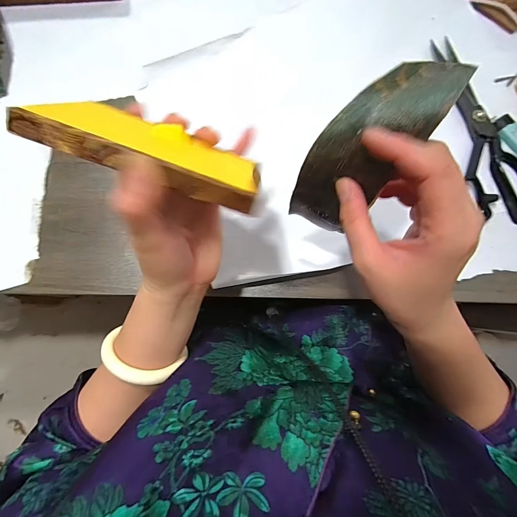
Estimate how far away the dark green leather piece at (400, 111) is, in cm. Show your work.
Endpoints: (443, 61), (306, 220)
Physical size ≈ 14.9 cm
Size in pixels = √((443 − 306)² + (220 − 61)²) = 210 px
Focal length ≈ 300 px
Distance = focal length × physical size / size in pixels = 300 × 14.9 / 210 = 21.3 cm
